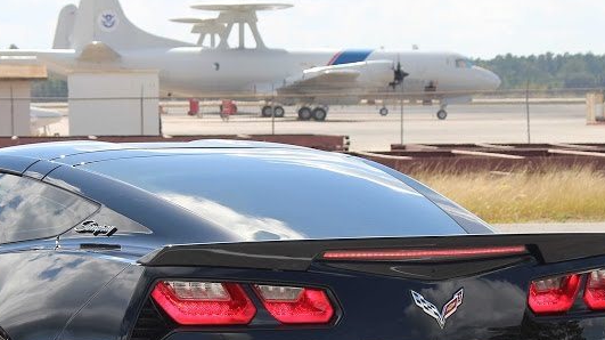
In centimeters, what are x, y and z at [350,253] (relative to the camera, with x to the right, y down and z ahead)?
(14, 24, 498)

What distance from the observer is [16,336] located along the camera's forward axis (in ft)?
17.0

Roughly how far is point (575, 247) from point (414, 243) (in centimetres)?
58

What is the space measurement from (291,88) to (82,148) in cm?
7122

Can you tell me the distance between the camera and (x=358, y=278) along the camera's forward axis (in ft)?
16.3

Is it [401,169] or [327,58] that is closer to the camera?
[401,169]

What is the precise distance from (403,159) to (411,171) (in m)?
0.28

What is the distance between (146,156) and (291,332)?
1.55m

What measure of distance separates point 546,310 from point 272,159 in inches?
58.7

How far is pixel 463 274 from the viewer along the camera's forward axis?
5097 millimetres

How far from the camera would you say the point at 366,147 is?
51612 millimetres

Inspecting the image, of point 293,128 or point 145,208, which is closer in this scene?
point 145,208

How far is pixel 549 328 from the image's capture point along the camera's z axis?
5.18 meters

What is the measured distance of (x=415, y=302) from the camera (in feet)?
16.4

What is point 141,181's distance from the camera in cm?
584

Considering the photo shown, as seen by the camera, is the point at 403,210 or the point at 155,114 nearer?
the point at 403,210

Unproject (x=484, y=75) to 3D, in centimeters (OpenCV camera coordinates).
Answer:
(829, -426, 8009)

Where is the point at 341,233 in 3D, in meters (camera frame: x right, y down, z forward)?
(0.13, 0.21, 5.72)

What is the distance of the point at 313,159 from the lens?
21.5 feet

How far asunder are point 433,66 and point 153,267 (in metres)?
72.8

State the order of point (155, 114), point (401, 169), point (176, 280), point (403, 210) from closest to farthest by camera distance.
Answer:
1. point (176, 280)
2. point (403, 210)
3. point (401, 169)
4. point (155, 114)

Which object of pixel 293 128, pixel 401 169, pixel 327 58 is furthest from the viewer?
pixel 327 58

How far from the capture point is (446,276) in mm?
5067
